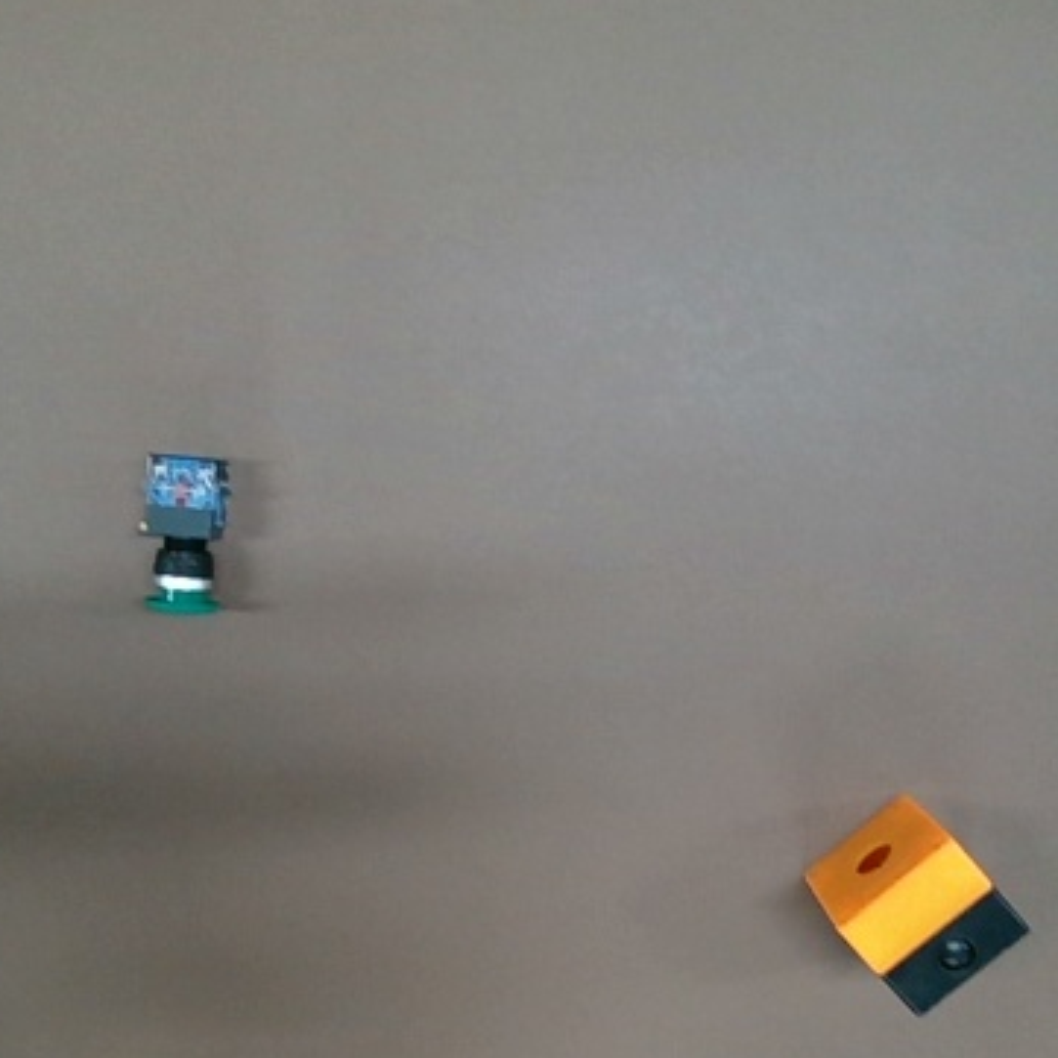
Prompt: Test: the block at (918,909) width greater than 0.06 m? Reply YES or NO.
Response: YES

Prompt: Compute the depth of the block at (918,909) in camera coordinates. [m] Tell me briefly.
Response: Close to 0.554 m.

